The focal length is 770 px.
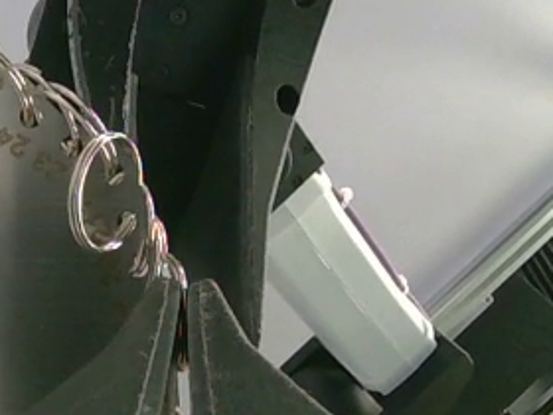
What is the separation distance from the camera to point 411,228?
0.87m

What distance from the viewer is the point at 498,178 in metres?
0.89

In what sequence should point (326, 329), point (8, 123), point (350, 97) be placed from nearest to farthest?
point (8, 123), point (326, 329), point (350, 97)

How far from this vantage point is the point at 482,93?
852mm

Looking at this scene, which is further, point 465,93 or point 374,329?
point 465,93

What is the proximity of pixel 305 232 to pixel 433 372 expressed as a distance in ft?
0.49

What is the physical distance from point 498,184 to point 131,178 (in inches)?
31.03

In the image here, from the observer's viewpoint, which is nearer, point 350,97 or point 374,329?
point 374,329

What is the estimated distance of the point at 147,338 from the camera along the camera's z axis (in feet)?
0.36

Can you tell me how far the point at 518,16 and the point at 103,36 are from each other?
72.4 cm

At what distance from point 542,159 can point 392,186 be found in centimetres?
19.1

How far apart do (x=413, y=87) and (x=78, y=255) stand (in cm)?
70.2

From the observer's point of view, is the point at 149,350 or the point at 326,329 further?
the point at 326,329

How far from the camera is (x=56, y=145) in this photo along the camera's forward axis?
150 millimetres

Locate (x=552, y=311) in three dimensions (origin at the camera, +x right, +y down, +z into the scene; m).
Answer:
(0.338, 0.128, 0.988)

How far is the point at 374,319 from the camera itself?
18.09 inches

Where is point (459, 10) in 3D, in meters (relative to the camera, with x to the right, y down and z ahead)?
(0.187, -0.204, 0.812)

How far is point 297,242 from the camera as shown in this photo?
401mm

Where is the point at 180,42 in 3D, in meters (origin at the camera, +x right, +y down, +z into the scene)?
(-0.029, -0.050, 0.228)

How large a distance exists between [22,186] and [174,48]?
0.302 ft

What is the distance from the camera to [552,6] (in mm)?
851

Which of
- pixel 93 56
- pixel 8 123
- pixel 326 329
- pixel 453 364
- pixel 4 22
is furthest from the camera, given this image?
pixel 4 22

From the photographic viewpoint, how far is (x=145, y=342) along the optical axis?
107 millimetres
